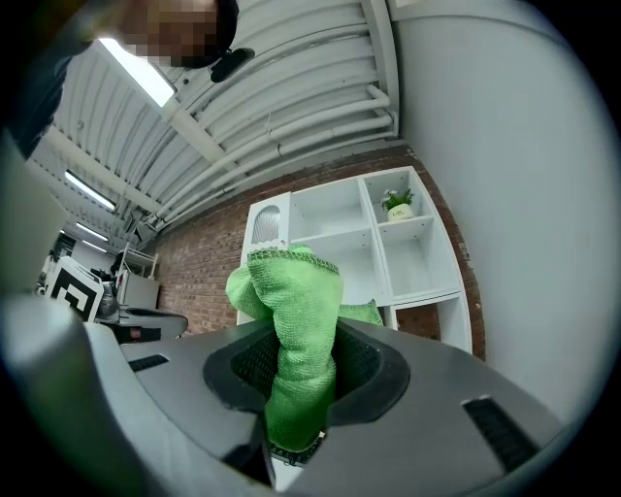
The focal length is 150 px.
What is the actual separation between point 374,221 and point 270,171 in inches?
47.05

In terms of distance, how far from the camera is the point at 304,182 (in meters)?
1.315

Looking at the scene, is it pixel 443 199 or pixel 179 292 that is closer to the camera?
pixel 443 199

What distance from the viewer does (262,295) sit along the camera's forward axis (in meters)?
0.083

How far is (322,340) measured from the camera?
0.262ft

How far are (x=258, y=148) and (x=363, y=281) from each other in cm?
135.5

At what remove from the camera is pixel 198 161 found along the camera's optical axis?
4.812ft

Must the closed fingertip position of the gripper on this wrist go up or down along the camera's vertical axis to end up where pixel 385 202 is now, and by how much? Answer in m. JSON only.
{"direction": "up", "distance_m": 0.261}

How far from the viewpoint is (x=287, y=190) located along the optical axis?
1346 mm

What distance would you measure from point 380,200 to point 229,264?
1.342 meters

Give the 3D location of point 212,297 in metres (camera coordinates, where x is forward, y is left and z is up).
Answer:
(1.172, 0.912, -0.488)

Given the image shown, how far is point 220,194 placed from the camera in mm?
1581

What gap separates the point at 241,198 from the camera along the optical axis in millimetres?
1580

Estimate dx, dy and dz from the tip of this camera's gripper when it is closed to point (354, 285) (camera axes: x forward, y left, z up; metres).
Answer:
(0.663, -0.247, -0.171)

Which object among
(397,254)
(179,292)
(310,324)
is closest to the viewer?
(310,324)

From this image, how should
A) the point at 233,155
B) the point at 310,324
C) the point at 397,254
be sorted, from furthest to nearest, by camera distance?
1. the point at 233,155
2. the point at 397,254
3. the point at 310,324

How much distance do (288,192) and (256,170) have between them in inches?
32.32

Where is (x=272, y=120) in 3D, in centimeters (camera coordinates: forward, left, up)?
(119.3, 39.3, 126.0)

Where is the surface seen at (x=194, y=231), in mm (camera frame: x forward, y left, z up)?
(1734, 1634, 192)

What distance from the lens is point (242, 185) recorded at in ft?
5.108

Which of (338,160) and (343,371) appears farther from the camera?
(338,160)

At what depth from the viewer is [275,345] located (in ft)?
0.279

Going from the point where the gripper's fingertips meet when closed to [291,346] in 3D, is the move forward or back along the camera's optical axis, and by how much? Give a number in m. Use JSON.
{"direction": "back", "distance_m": 0.029}

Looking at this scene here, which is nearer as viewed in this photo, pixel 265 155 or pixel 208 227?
pixel 265 155

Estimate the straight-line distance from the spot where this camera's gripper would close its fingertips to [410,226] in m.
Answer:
0.698

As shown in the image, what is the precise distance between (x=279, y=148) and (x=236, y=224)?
868mm

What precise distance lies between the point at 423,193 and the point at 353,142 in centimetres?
86.1
